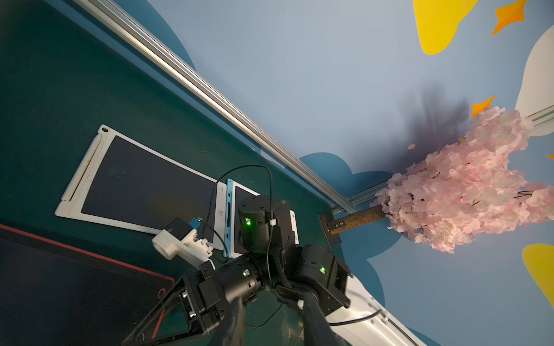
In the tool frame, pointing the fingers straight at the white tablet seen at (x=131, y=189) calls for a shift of 8.9 in to the left and 2.3 in down.
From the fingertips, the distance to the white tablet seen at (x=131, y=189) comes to 12.4 in.
